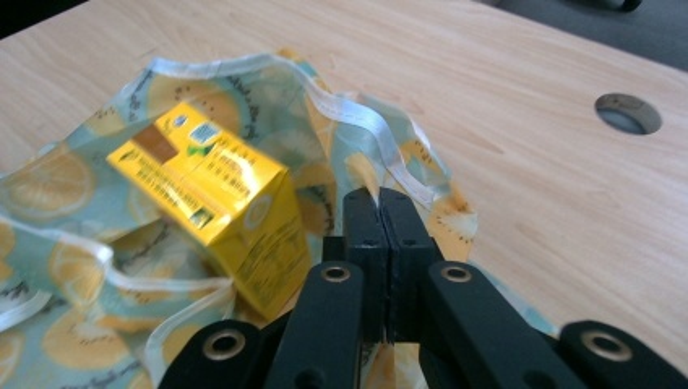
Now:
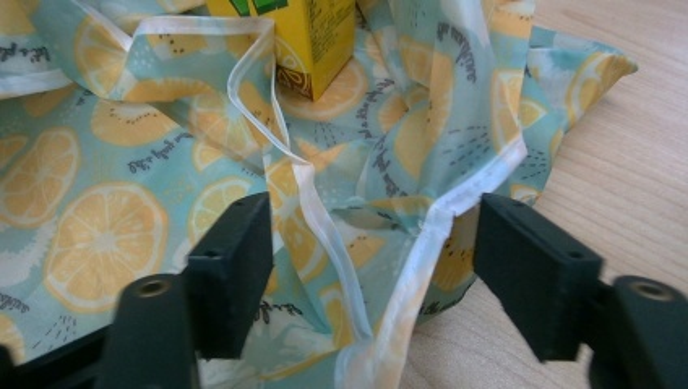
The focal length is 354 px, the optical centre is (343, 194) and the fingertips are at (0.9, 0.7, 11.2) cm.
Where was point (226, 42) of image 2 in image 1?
[187, 294]
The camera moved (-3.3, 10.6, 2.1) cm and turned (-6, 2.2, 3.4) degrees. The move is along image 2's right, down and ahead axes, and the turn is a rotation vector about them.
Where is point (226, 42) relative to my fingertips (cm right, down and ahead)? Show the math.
Match in image 1: (187, 294)
Lens distortion: small
With the camera's turn undone = (187, 294) rotated by (6, -2.2, -3.4) degrees = (180, 266)
Shift in y = 266 - 42 = 224 px
Pixels from centre = 266 - 194 = 72 px
Depth = (focal length * move down - pixels from centre * move ahead) / shift = (354 * 10.6 - 72 * 2.1) / 224 = (3752.4 - 151.2) / 224 = 3601.2 / 224 = 16.1 cm
Right of the camera = (x - centre x) * depth / focal length = (226 - 343) * 16.1 / 354 = -5.3 cm
Down from the camera = (y - centre y) * depth / focal length = (42 - 194) * 16.1 / 354 = -6.9 cm
From the fingertips = (right, down, depth) - fingertips = (-5.3, -6.9, 16.1) - (0.9, 0.7, 11.2) = (-6.2, -7.6, 4.9) cm
Between the fingers? no
